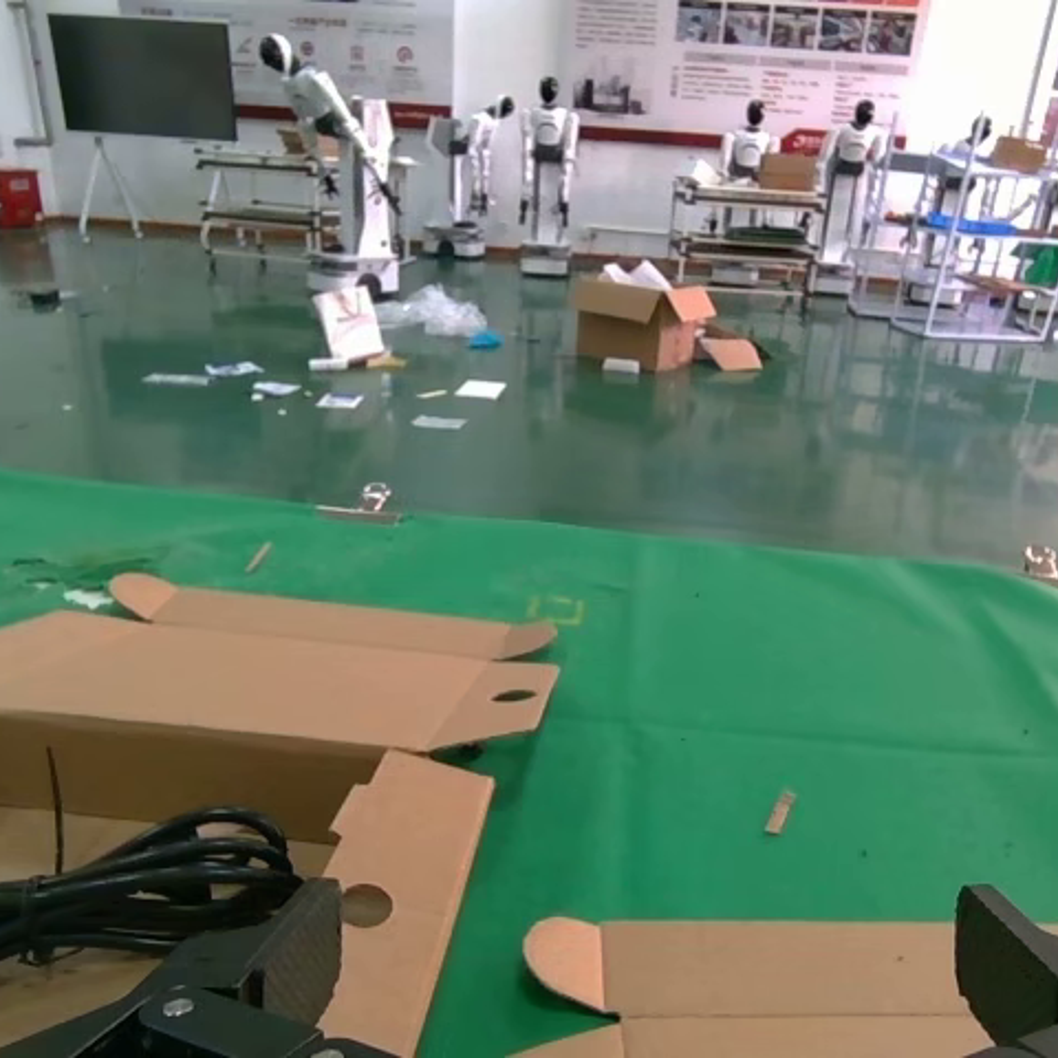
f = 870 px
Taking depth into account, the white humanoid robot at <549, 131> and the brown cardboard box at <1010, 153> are 289 centimetres apart.
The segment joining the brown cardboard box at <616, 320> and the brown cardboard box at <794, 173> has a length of 220 centimetres.
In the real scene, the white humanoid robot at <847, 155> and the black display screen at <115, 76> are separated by 499 centimetres, point to point.
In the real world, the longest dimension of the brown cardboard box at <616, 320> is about 57 centimetres.
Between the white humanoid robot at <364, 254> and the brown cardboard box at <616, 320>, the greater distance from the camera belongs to the white humanoid robot.
